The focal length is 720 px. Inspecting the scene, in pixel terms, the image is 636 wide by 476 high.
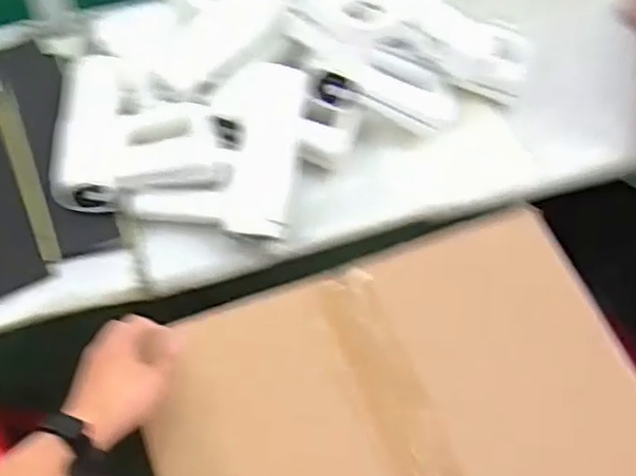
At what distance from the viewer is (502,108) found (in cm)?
100.9

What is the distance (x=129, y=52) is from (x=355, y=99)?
0.303 meters

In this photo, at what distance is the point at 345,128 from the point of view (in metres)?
0.923

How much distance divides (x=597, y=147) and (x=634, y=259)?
42.6 centimetres

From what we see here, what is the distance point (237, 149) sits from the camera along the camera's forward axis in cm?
84.9

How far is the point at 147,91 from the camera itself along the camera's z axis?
3.001 ft

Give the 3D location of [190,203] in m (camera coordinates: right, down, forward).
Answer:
(-0.154, -0.042, 0.852)

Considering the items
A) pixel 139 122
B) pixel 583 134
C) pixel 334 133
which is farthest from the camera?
pixel 583 134

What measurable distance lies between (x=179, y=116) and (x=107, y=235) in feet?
0.558

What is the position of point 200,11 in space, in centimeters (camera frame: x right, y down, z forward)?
(-15.8, -30.1, 95.2)

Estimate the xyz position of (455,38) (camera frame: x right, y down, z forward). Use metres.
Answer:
(0.178, -0.263, 0.990)

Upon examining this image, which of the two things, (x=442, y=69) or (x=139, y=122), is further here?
(x=442, y=69)

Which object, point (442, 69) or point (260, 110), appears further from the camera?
point (442, 69)

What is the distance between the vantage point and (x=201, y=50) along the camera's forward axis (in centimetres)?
93.9

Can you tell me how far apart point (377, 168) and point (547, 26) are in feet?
1.212

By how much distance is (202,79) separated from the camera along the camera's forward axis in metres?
0.919

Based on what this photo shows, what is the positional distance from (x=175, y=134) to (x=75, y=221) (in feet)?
0.535

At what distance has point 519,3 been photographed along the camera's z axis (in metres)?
1.187

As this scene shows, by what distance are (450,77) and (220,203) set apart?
0.359 metres

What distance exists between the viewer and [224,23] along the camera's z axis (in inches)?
37.25

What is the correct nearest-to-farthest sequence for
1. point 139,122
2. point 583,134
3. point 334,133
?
point 139,122 → point 334,133 → point 583,134

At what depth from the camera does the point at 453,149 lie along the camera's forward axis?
3.216 feet

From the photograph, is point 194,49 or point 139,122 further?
point 194,49
